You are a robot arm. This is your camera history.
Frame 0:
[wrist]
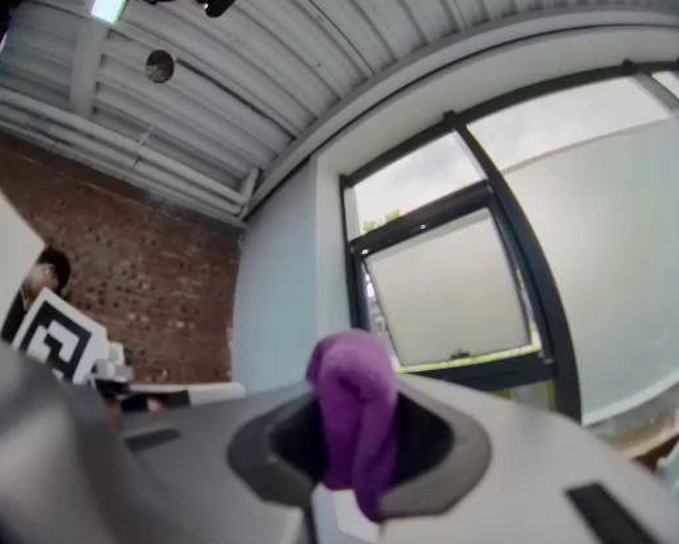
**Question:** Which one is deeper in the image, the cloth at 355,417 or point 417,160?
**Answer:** Point 417,160

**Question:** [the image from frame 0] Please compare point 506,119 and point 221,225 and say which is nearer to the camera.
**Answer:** Point 506,119

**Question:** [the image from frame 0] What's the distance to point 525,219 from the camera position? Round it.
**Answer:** 23 in

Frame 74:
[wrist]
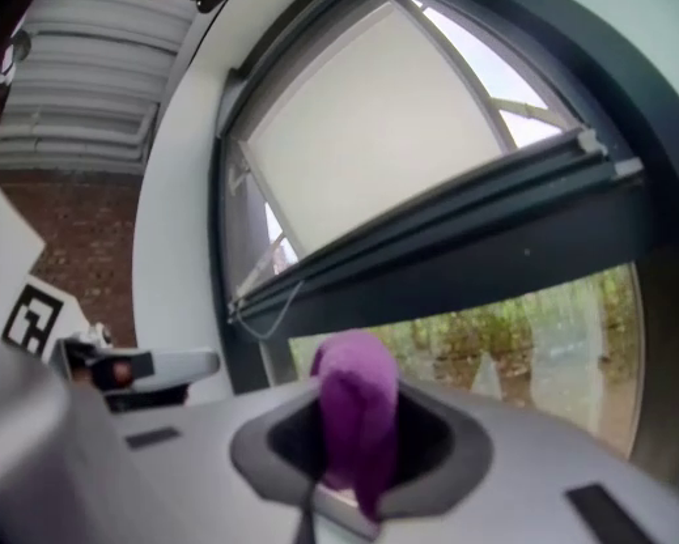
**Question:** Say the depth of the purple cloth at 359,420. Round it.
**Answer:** 3 in

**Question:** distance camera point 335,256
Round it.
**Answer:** 10 in

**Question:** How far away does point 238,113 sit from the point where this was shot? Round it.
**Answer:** 24 in

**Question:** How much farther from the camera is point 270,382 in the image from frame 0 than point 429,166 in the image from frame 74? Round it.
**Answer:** 21 in

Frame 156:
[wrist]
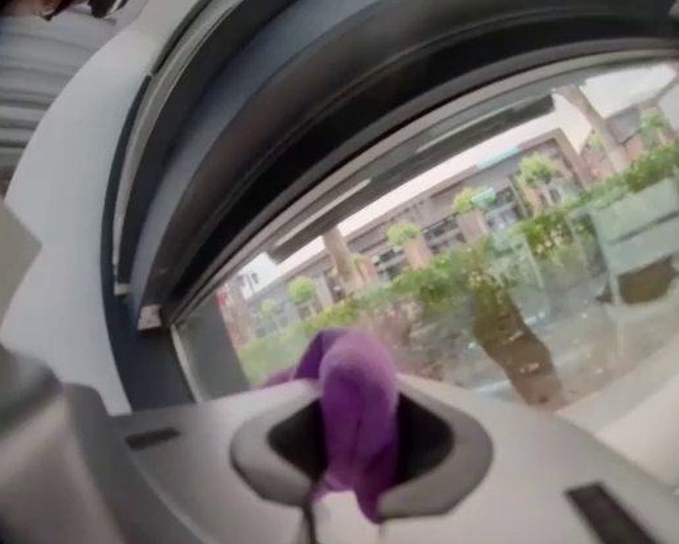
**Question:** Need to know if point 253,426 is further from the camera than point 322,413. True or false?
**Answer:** False

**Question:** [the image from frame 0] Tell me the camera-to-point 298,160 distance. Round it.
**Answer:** 57 in

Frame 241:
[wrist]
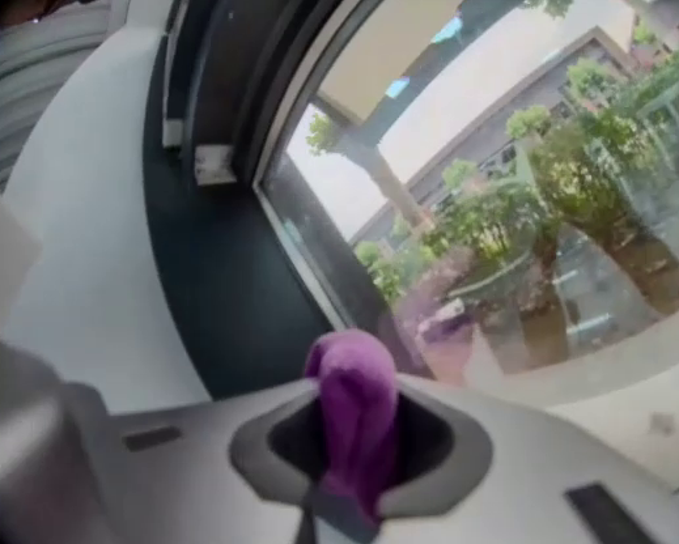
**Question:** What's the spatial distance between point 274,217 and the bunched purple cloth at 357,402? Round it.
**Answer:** 8 in

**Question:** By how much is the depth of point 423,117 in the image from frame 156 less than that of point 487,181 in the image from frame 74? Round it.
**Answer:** 2 in

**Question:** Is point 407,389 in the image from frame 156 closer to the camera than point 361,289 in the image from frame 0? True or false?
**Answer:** True

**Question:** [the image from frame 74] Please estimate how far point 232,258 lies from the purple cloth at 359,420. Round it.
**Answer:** 25 in

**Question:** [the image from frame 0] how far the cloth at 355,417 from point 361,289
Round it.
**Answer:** 40 in

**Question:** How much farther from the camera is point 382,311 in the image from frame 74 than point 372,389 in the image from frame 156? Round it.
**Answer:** 6 in

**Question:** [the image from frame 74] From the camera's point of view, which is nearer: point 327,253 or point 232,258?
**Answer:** Point 327,253

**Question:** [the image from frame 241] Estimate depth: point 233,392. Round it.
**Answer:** 5 in

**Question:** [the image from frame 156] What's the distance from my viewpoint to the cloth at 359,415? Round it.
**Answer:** 3 in

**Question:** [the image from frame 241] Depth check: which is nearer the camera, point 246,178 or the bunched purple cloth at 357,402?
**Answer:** The bunched purple cloth at 357,402

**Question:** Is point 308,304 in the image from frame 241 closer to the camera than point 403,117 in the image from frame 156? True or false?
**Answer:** False

